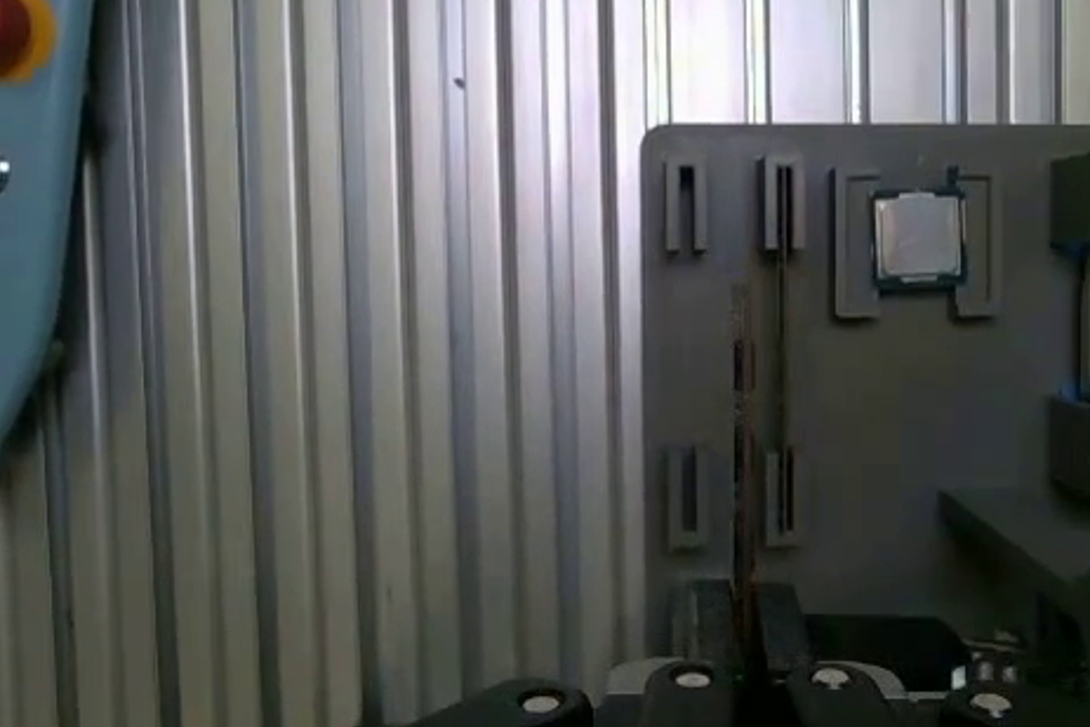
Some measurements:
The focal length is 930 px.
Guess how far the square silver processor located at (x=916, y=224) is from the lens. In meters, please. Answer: 0.349 m
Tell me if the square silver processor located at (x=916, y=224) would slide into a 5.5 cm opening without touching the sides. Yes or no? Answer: yes
